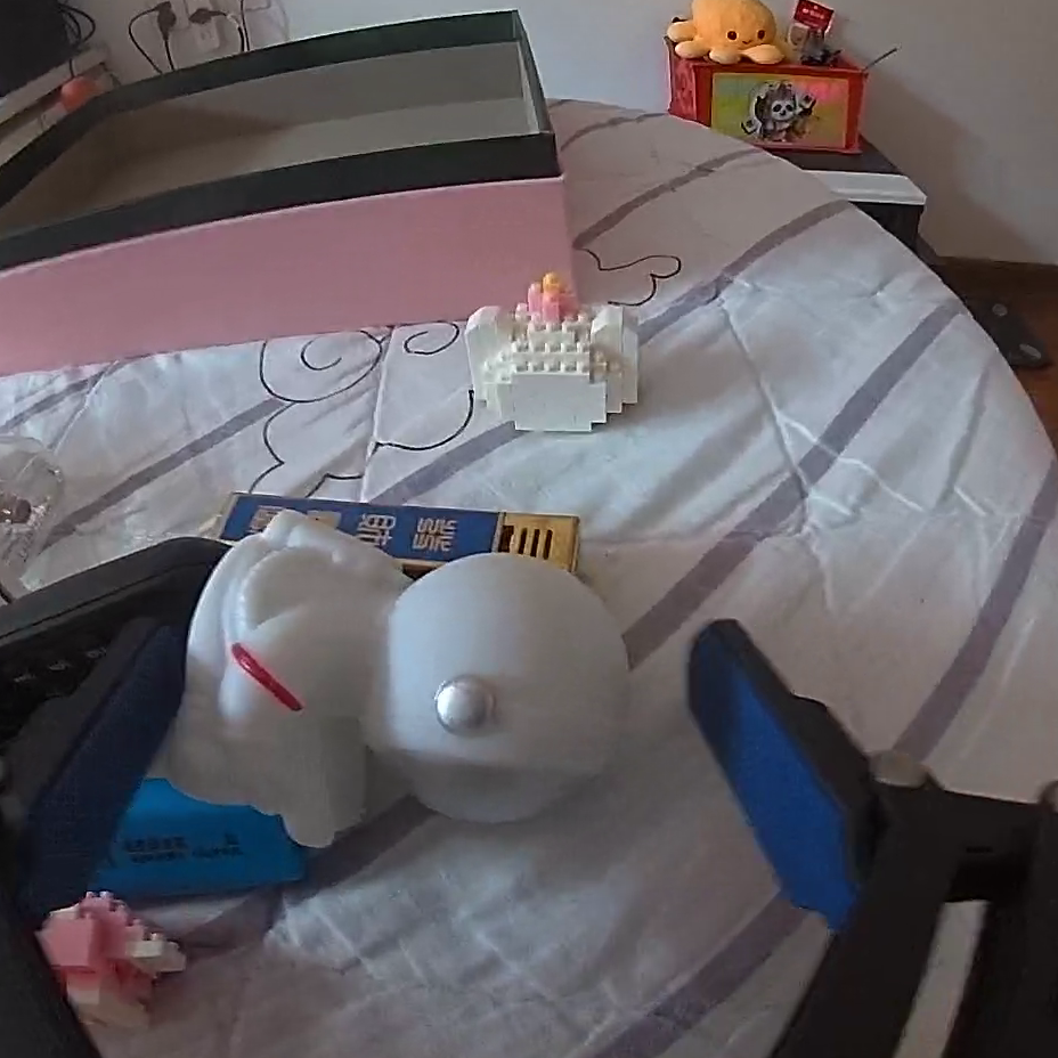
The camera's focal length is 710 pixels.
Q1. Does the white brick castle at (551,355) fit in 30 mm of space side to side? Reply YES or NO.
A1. NO

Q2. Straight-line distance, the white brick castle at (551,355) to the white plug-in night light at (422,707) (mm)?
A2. about 98 mm

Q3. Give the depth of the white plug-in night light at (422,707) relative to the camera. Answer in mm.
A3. about 96 mm

